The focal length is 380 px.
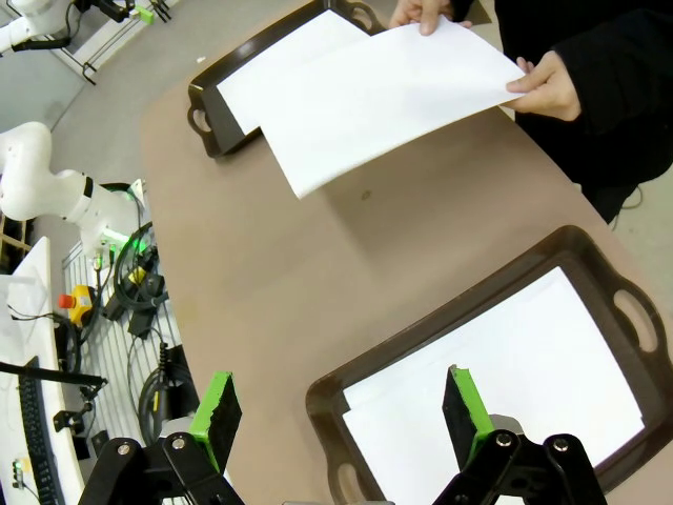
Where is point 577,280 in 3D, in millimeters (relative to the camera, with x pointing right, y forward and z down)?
(279, 385, 18)

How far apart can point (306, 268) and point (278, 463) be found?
0.27 m

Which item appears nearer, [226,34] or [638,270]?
[638,270]

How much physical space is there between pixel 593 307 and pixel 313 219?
0.39 meters

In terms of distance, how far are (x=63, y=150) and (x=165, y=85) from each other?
4.880ft

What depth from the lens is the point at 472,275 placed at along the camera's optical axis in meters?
0.44

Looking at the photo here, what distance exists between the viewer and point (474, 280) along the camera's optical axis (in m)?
0.43

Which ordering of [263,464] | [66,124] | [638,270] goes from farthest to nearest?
[66,124], [263,464], [638,270]

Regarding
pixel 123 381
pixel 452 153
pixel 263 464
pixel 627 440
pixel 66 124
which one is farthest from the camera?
pixel 66 124

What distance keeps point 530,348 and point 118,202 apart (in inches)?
35.59

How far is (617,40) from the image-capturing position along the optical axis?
0.914 feet

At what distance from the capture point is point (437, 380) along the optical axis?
40.8 centimetres

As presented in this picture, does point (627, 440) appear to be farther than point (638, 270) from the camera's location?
No

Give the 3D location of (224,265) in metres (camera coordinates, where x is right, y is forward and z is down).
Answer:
(-0.177, 0.568, 0.001)

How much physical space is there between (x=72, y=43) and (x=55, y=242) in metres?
2.39

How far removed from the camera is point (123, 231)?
0.82 metres

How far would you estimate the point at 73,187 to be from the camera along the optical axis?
688 millimetres

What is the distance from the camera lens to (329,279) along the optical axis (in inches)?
19.69

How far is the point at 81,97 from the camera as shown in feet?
10.75

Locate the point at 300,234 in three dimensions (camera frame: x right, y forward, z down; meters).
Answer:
(-0.056, 0.539, -0.044)

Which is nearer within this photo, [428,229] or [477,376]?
[477,376]

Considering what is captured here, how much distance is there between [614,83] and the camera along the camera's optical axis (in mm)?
300

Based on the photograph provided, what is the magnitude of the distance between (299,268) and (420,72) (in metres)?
0.30
